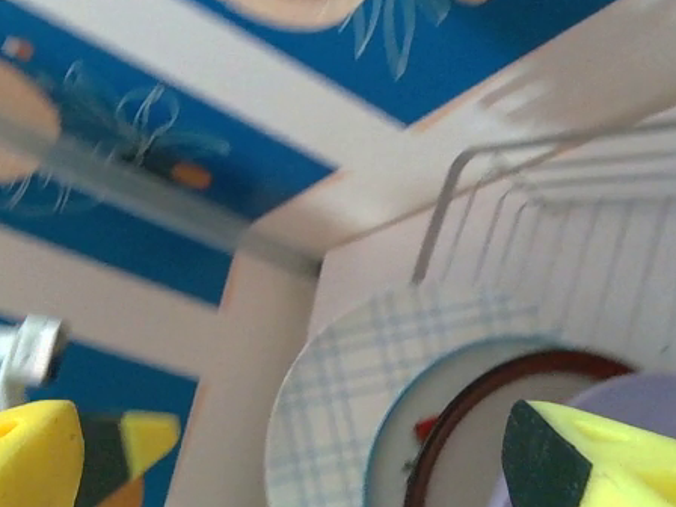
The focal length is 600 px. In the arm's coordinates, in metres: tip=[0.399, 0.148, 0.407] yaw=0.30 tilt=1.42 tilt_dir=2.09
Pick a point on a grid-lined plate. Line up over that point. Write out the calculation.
Grid-lined plate: pixel (352, 370)
Spot straight below the gripper: right of the picture
Gap right in the picture ≈ -0.213 m
Gap up in the picture ≈ 0.202 m
Picture right, in the arm's axes = (cos(yaw), sin(yaw)) = (cos(0.30), sin(0.30)) = (0.955, 0.296)
Picture up, in the arm's axes = (-sin(yaw), cos(yaw)) = (-0.296, 0.955)
Move = gap right × picture right + gap up × picture up = -0.213 × (0.955, 0.296) + 0.202 × (-0.296, 0.955) = (-0.263, 0.130) m
Target = tip + move = (0.399, 0.148) + (-0.263, 0.130) = (0.136, 0.278) m
Distance to move = √((-0.263)² + 0.130²) = 0.293 m
Lined up to begin with (within 0.02 m)? 0.293 ≥ 0.02, so no
